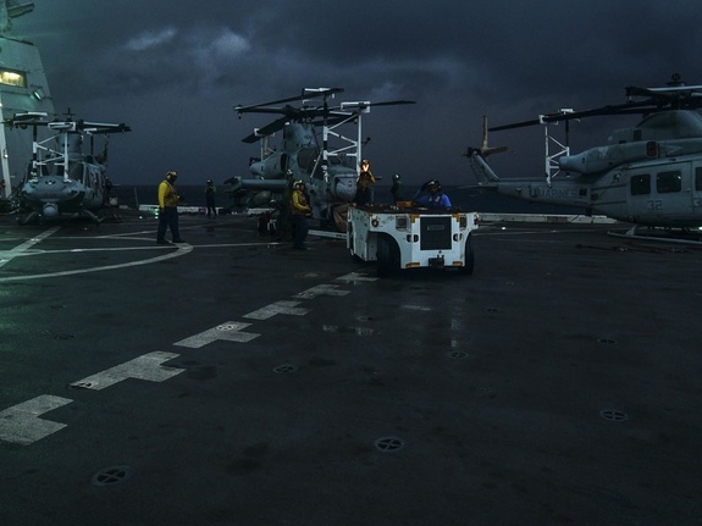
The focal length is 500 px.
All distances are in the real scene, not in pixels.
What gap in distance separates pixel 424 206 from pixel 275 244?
6.81m

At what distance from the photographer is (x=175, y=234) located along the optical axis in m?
16.2

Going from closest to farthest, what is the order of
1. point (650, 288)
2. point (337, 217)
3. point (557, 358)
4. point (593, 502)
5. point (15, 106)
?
1. point (593, 502)
2. point (557, 358)
3. point (650, 288)
4. point (337, 217)
5. point (15, 106)

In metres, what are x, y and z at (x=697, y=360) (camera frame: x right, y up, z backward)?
(3.54, -1.00, -4.73)

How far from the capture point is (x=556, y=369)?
4729 mm

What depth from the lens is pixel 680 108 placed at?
13.9m

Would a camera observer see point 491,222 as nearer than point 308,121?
No

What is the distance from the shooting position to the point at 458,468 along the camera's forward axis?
10.6 feet

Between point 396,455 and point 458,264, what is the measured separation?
256 inches

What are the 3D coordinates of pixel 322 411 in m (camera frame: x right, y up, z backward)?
(-0.17, -1.14, -4.16)

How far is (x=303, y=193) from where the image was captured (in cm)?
1438

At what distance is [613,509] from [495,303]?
16.0 feet

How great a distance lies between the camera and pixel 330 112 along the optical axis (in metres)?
19.3

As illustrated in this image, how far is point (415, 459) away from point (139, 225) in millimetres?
22772

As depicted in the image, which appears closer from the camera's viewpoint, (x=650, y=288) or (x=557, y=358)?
(x=557, y=358)

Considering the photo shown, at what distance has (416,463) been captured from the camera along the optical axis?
3309 millimetres

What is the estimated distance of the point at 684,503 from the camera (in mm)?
2663

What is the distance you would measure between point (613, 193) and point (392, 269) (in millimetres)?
9753

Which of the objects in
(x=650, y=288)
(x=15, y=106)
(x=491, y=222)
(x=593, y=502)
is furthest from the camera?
(x=15, y=106)

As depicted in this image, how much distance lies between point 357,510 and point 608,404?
2.28 m

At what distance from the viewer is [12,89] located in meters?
38.6

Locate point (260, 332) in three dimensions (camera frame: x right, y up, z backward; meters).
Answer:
(-1.01, -0.80, -6.45)

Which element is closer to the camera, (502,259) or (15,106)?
(502,259)
